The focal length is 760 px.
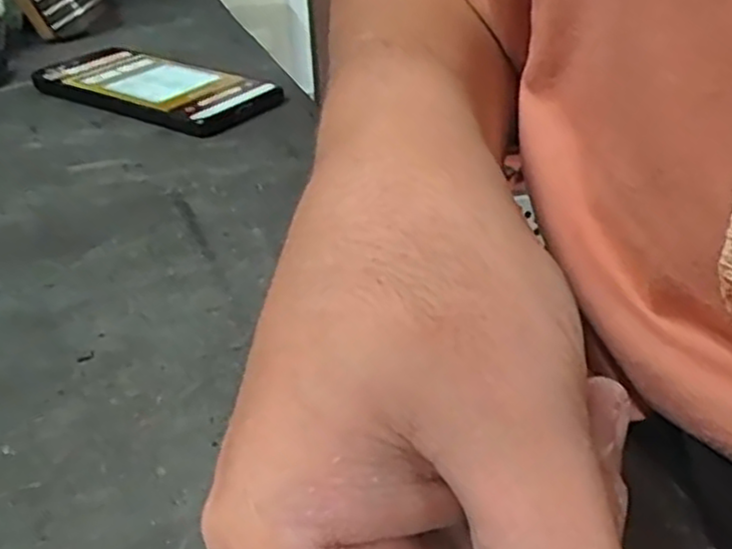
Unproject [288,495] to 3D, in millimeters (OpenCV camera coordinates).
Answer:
(-13, 37, 128)

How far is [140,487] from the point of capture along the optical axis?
8.46 inches

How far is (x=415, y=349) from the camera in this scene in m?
0.133

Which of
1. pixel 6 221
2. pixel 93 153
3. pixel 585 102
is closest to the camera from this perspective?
pixel 585 102

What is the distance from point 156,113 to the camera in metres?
0.452

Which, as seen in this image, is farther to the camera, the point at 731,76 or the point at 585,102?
the point at 585,102

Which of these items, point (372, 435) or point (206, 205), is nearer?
point (372, 435)

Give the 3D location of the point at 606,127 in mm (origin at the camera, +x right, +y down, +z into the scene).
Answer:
(71, -44, 226)

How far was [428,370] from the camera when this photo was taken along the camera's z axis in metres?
0.131

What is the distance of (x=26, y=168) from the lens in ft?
1.357

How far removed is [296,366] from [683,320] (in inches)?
5.22

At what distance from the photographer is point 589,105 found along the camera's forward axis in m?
0.236

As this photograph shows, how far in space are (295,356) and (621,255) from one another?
131 millimetres

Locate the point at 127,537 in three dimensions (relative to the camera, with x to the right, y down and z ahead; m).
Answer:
(-0.063, 0.069, 0.200)

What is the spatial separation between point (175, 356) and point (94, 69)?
1.085 feet

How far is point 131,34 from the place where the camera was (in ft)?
2.242

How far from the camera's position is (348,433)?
130 mm

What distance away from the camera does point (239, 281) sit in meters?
0.303

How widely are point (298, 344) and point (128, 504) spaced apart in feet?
0.325

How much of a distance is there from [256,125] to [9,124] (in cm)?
15.1

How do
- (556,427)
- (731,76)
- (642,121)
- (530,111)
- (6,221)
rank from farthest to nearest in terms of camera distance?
(6,221)
(530,111)
(642,121)
(731,76)
(556,427)

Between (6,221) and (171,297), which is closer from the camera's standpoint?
(171,297)

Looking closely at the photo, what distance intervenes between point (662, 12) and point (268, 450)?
0.480 feet
